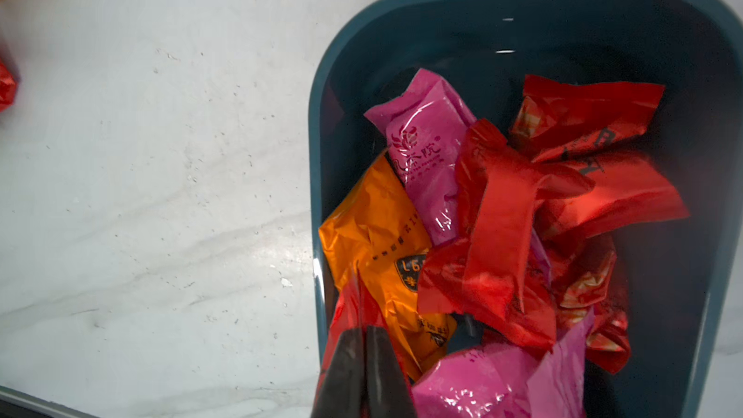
If you covered the half of the photo that doesn't show the part of the teal storage box at [616, 24], which half would stay visible, right or left?
=> right
After spinning the image a full circle, would the pink tea bag at [492, 397] lie right or left of centre?
=> right
Suppose the red tea bag at [573, 121] gets nudged to the right in the picture; would it end up more centred?
=> no
